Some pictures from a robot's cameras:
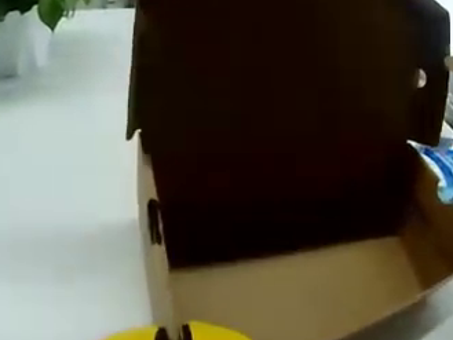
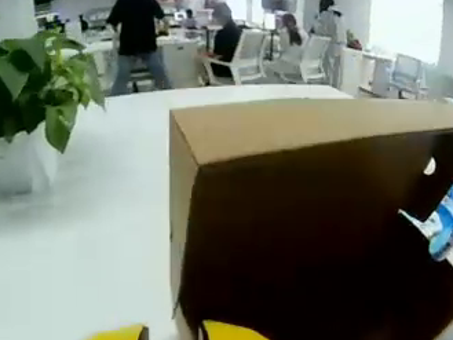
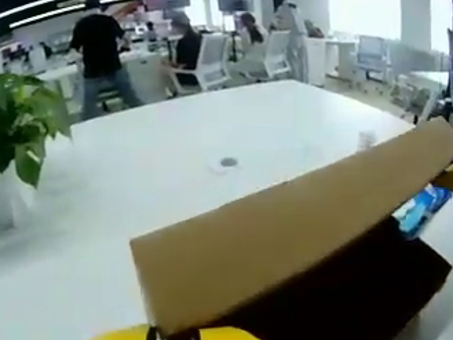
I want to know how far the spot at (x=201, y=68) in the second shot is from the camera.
291.6 centimetres
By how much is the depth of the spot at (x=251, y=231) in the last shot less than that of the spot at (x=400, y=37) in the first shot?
9.8 centimetres
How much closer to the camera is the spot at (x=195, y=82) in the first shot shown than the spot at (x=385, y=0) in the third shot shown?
361.8 centimetres
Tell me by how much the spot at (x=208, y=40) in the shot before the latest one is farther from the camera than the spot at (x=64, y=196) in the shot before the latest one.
240.3 centimetres
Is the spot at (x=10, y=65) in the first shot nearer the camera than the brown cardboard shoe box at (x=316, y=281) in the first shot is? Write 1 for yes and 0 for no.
0
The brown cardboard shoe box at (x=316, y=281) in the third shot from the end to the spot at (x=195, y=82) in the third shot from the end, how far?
17.5 centimetres
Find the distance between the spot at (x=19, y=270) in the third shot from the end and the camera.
17.5 centimetres
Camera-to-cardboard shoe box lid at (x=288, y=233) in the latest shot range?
11.5 centimetres
